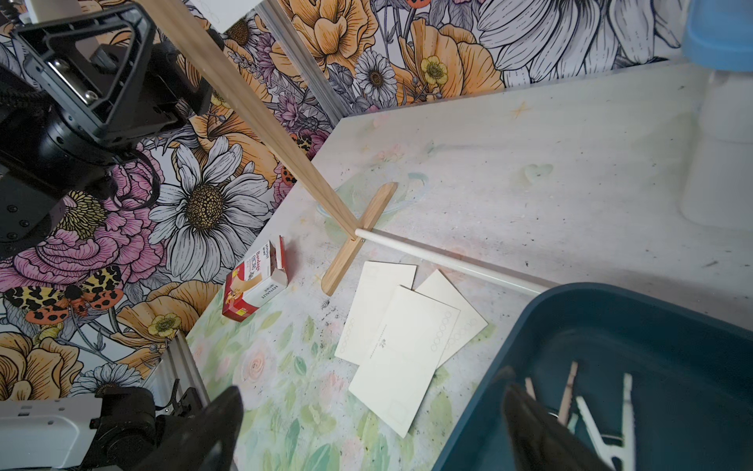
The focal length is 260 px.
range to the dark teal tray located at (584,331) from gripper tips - 24.4 centimetres
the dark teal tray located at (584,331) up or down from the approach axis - down
